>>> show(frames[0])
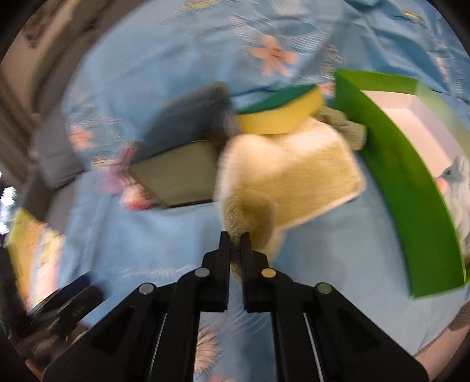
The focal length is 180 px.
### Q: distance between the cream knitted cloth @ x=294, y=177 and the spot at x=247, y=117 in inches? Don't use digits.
three inches

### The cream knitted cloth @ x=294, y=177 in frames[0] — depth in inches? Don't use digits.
six inches

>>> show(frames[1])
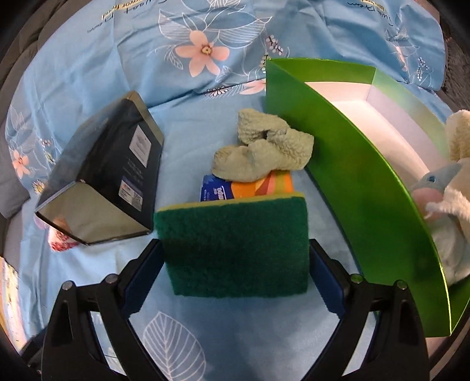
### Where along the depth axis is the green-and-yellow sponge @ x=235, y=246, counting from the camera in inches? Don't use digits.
four inches

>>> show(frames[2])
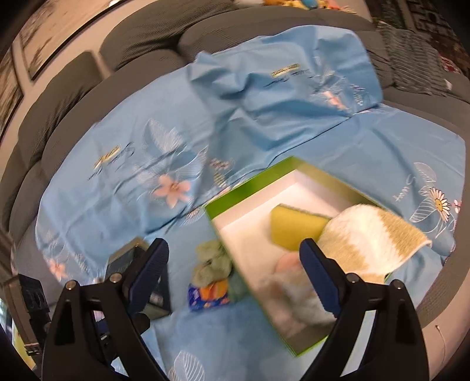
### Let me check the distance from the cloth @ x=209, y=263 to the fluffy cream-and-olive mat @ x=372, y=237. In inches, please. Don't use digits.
nine inches

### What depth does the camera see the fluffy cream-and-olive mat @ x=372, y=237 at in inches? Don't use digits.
six inches

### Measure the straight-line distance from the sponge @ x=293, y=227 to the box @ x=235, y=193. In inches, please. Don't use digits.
five inches

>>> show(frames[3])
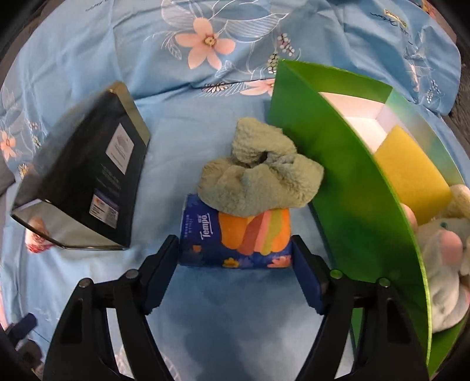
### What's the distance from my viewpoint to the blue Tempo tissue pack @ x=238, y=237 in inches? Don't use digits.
four inches

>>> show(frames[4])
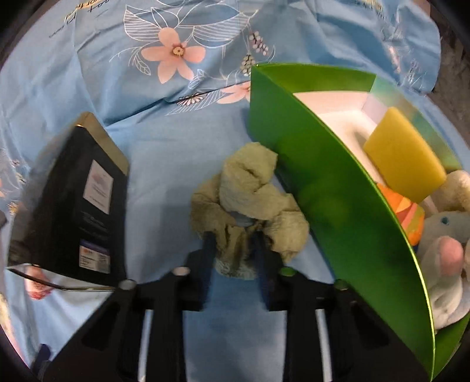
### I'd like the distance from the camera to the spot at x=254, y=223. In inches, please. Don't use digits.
five inches

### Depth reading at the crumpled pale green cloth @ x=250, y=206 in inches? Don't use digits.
four inches

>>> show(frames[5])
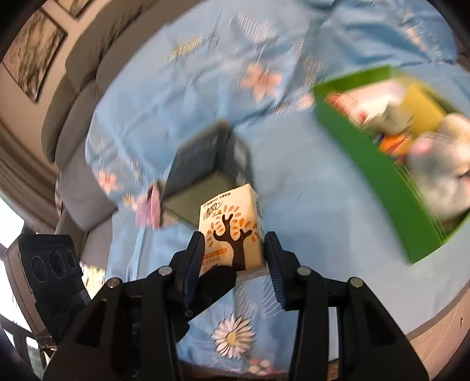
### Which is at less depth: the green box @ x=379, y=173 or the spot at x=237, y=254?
the spot at x=237, y=254

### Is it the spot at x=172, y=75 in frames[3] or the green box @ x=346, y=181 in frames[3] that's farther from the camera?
the spot at x=172, y=75 in frames[3]

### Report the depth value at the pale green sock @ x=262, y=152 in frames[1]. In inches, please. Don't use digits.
five inches

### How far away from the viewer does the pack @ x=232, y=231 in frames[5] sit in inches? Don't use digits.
five inches

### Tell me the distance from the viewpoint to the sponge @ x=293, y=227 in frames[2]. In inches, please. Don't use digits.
nine inches

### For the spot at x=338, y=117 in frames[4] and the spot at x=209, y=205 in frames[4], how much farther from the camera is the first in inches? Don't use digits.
three inches

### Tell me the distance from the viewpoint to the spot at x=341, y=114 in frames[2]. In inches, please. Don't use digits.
eighteen inches

